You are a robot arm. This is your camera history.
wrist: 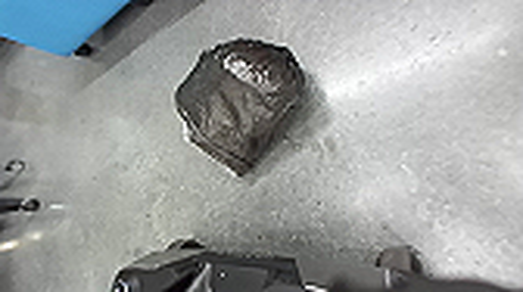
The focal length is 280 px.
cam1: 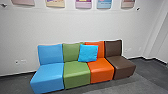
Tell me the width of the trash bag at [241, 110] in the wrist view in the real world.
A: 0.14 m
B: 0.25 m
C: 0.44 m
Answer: B: 0.25 m
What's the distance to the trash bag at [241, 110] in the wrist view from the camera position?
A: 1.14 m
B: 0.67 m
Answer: B: 0.67 m
